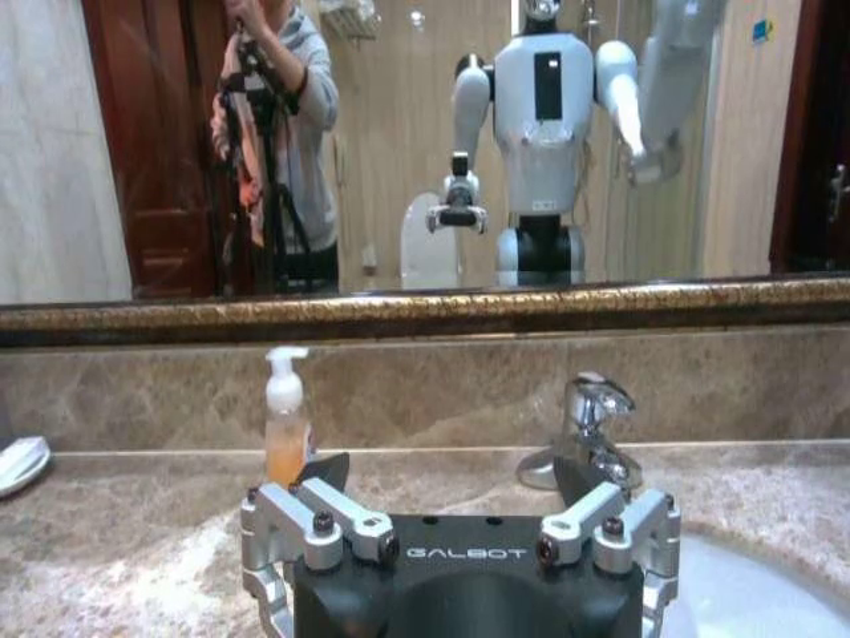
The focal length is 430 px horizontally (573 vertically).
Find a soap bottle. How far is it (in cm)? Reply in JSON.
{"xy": [290, 451], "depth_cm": 43.6}
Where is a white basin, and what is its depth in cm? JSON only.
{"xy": [733, 597], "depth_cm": 38.6}
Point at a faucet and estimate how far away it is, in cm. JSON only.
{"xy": [598, 399], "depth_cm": 40.0}
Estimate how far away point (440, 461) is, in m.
0.516
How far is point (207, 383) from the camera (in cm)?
54.0
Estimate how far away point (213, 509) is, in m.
0.465
